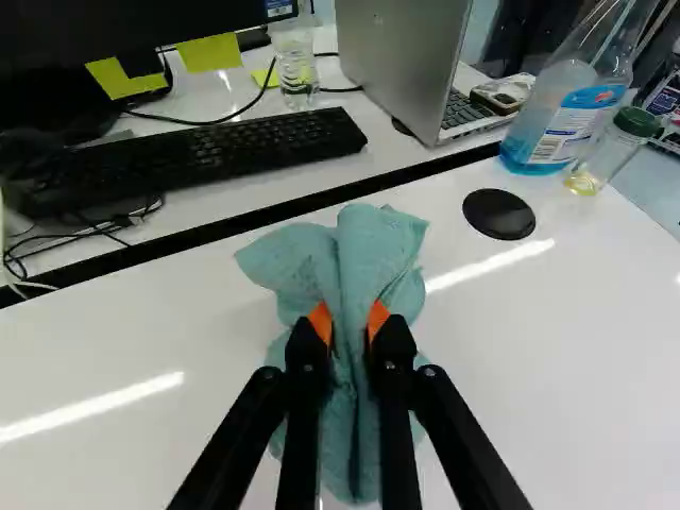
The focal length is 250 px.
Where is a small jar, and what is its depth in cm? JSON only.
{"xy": [633, 126], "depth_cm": 26.4}
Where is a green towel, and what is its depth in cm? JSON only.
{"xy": [351, 265], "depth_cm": 14.4}
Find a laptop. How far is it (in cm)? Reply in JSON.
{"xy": [397, 45], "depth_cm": 34.9}
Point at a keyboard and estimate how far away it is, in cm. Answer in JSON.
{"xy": [98, 175], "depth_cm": 31.2}
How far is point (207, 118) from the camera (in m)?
0.435
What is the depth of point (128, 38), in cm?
25.6
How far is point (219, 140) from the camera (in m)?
0.355
